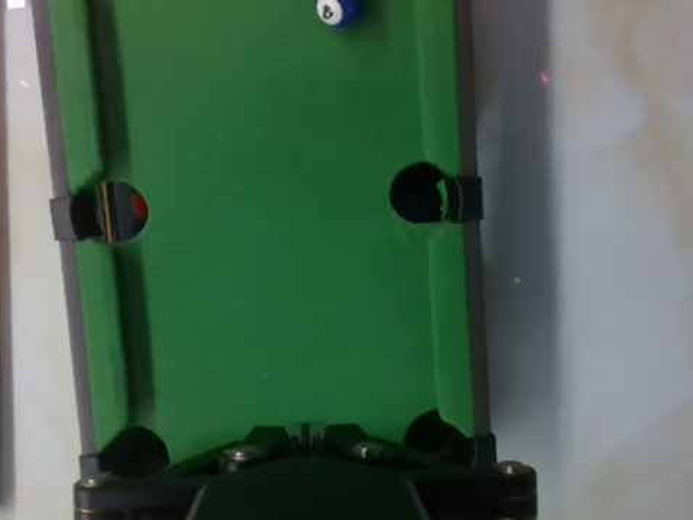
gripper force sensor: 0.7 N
Question: Can you tell how far the miniature pool table seen at (270, 289) is from the camera? Tell me briefly.
Answer: Approximately 373mm.

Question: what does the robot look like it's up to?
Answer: it seems to be playing with or handling balls on a mini pool table.

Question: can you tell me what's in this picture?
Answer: a black gripper is over a small green pool table with dark pockets, and a blue and white ball is near the top edge.

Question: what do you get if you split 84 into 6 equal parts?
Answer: 14 in each part

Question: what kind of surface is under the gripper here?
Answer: a small pool table with green felt

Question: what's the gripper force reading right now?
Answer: the gripper force sensor reads 0.7 N.

